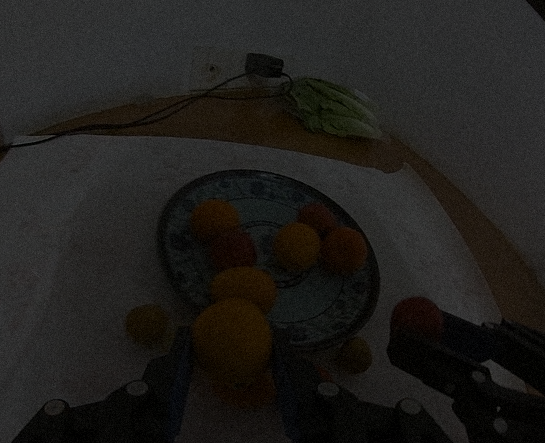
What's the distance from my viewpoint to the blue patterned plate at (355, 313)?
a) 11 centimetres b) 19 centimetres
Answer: b)
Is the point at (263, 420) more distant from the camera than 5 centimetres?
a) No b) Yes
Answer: b)
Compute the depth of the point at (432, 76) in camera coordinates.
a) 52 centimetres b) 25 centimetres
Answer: a)
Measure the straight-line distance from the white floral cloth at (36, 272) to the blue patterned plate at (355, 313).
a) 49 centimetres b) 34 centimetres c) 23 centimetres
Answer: c)
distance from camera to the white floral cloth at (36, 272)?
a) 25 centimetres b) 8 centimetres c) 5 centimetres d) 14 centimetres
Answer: d)
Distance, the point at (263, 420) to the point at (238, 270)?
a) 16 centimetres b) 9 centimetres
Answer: b)
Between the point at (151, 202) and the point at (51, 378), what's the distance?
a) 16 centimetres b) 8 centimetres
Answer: a)
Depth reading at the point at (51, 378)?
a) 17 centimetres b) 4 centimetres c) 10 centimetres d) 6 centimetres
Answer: c)
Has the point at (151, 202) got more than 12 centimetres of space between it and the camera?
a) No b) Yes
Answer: b)
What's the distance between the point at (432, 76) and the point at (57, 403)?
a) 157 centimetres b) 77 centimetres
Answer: b)
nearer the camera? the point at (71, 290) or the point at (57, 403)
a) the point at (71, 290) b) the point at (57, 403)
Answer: b)
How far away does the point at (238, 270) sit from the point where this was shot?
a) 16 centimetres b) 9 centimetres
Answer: a)
